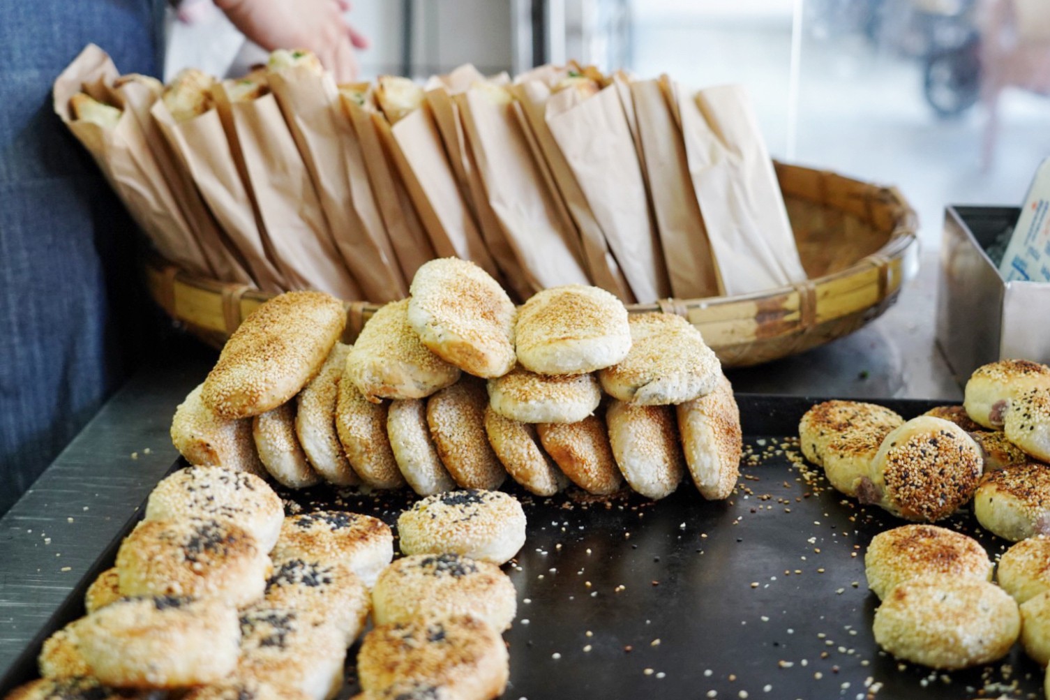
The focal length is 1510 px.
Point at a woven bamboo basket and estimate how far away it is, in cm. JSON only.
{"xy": [734, 326], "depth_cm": 114.9}
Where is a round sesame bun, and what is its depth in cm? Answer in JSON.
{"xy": [161, 642], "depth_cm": 79.7}
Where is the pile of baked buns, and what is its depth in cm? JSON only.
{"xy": [469, 392], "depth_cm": 103.0}
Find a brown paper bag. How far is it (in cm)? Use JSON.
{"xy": [335, 178], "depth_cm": 122.1}
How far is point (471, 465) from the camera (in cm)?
101.0
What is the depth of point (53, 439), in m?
1.207
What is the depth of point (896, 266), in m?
1.220
